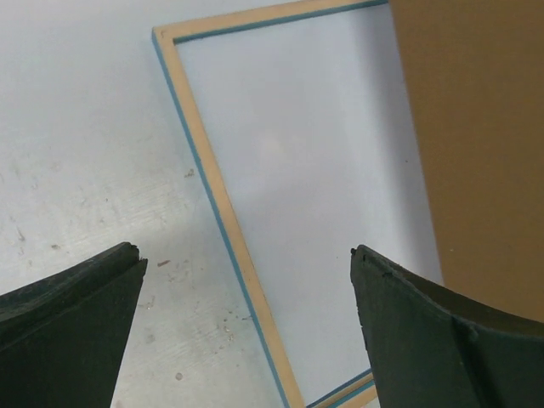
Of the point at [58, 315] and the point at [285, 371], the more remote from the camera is the point at [285, 371].
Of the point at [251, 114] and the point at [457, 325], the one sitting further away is the point at [251, 114].
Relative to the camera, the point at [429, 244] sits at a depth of 46.5 centimeters.
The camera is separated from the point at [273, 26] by 41.6 centimeters.
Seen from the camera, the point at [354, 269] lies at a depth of 14.5 centimeters.
